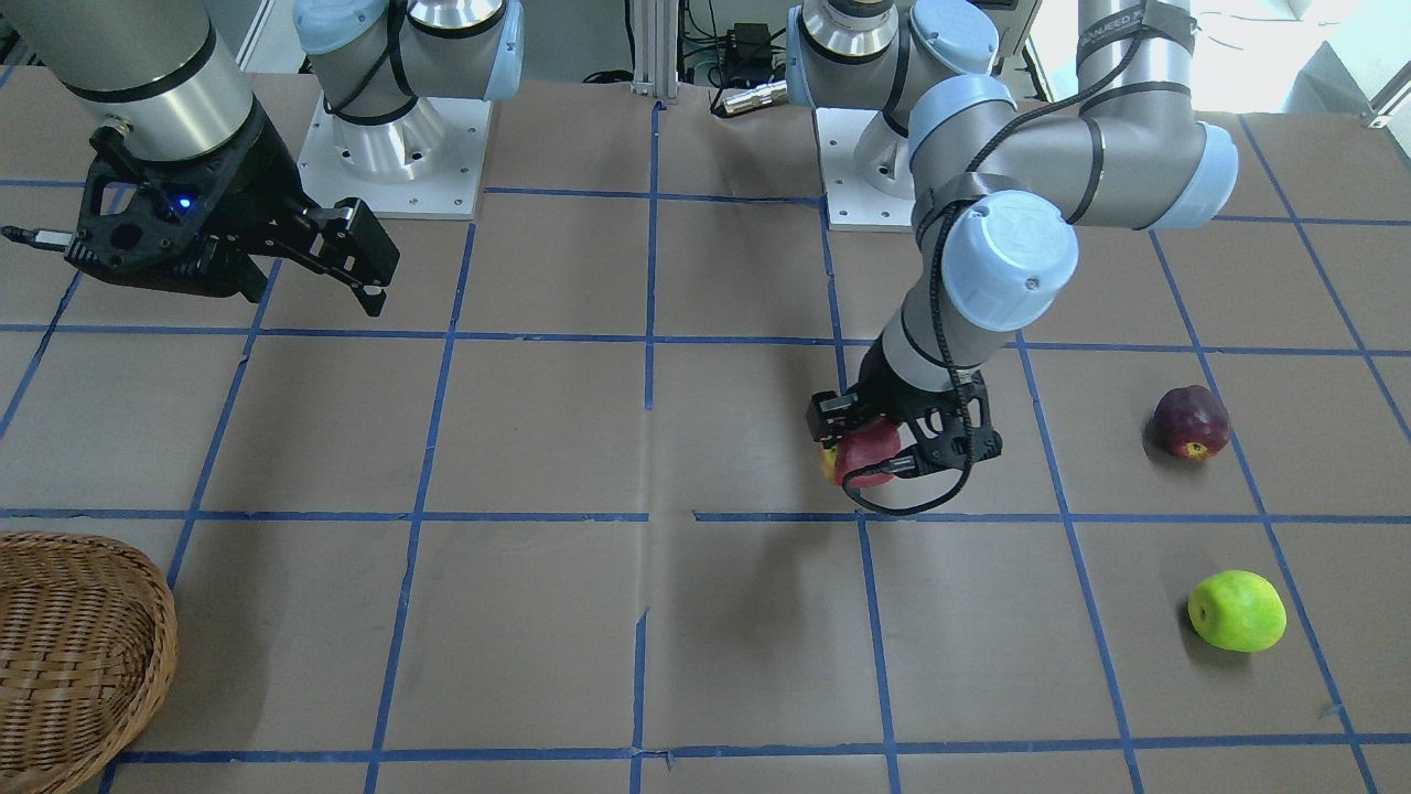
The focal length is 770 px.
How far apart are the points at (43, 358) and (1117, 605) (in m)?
1.26
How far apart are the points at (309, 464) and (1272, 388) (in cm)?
118.1
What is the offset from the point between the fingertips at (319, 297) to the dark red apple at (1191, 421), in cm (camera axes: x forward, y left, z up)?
29.7, -83.9, -10.0
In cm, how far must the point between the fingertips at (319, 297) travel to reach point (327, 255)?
7.7
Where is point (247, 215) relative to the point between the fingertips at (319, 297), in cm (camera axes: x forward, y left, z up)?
-12.4, -2.1, 3.1
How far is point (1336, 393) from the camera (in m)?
0.98
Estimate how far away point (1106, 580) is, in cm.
83.8
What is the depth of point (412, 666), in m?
0.77
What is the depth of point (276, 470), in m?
0.86
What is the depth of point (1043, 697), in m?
0.77
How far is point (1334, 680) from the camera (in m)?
0.80
